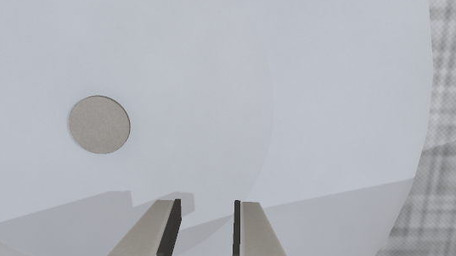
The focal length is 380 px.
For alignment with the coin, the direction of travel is left.
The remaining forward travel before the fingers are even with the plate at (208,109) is 0.026 m.
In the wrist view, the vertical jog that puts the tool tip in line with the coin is 0.022 m up.
